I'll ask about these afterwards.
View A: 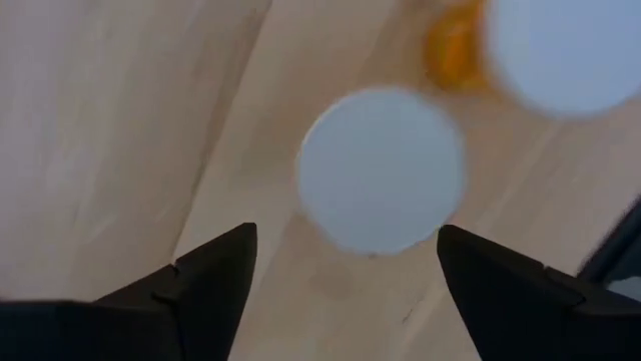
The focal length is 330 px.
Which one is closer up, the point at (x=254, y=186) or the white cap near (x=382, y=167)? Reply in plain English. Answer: It's the white cap near (x=382, y=167).
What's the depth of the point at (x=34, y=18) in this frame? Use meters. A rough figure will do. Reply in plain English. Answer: 0.13 m.
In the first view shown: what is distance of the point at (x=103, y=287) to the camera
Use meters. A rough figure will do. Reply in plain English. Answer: Roughly 0.17 m.
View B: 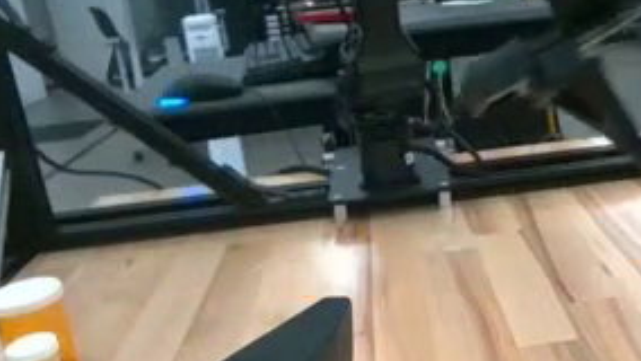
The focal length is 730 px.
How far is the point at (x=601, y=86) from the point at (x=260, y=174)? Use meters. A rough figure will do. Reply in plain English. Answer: About 0.66 m, straight-line.
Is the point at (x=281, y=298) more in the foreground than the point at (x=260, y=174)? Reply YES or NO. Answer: YES.
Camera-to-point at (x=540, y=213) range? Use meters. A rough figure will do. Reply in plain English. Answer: Roughly 0.69 m.
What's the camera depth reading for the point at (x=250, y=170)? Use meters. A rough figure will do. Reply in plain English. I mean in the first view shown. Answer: The depth is 0.16 m.
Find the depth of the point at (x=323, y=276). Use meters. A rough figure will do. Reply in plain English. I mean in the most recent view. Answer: Roughly 0.63 m from the viewpoint.
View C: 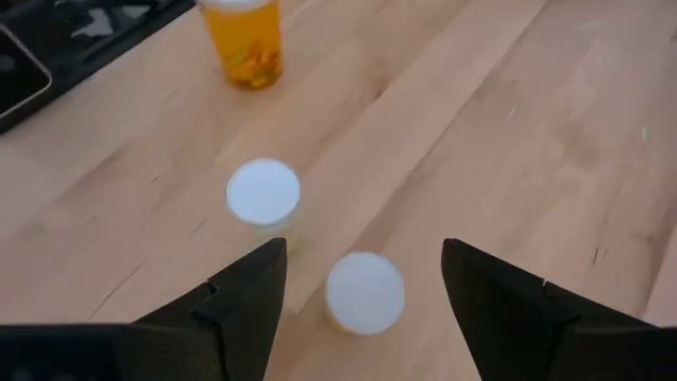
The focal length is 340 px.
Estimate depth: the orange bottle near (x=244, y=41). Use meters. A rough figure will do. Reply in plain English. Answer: Looks like 0.18 m.
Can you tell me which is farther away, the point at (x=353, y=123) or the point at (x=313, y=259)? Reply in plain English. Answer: The point at (x=353, y=123) is the more distant one.
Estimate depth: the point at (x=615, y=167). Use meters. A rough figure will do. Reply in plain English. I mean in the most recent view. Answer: It's about 0.21 m away.
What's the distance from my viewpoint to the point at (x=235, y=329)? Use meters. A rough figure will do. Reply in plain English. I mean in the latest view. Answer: I'd estimate 0.06 m.
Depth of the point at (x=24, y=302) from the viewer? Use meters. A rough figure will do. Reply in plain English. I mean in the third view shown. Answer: About 0.16 m.
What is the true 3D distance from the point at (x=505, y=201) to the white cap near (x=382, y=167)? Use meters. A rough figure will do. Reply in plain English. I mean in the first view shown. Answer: I get 0.11 m.
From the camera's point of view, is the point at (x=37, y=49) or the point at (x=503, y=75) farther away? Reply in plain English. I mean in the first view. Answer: the point at (x=37, y=49)
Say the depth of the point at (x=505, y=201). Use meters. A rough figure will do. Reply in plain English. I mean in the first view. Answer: Depth: 0.17 m.
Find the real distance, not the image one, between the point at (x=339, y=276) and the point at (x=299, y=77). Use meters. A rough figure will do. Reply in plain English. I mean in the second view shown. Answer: Estimated: 0.66 m.
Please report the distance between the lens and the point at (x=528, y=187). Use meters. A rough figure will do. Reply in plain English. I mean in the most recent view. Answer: Close to 0.20 m.
